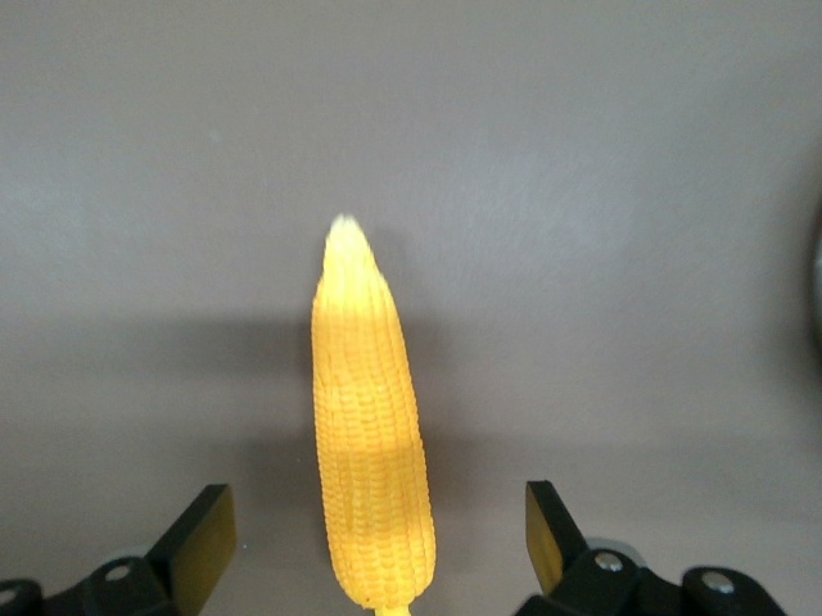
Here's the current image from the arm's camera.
[request] How far are the gripper fingertips from the corn at (369, 443)? Report lengths in inches. Just the number.
[reply] 1.9
